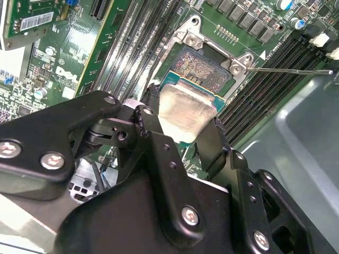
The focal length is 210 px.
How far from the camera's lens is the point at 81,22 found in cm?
16.6

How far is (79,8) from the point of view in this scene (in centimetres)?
16.0

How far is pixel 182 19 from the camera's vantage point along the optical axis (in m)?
0.163

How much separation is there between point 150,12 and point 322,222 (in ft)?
0.623

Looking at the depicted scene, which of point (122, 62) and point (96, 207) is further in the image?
point (122, 62)

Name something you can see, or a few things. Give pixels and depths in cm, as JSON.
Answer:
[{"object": "cpu", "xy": [185, 111], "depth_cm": 14.7}]

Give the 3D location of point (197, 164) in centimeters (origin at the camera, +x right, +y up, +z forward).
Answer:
(3.6, -4.7, 25.5)

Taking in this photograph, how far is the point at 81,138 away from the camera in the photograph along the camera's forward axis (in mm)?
90

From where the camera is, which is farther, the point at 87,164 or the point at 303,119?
the point at 87,164

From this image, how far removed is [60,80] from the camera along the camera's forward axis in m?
0.195

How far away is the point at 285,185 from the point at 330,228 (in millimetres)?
43

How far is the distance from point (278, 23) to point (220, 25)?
0.148 ft

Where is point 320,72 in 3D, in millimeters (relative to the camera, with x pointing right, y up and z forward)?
(132, 46, 181)

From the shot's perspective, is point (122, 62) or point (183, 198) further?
point (122, 62)

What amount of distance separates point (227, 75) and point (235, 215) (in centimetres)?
13.6

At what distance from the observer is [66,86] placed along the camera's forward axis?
198mm

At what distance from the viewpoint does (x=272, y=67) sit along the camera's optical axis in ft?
0.601

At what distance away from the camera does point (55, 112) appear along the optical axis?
3.09 inches
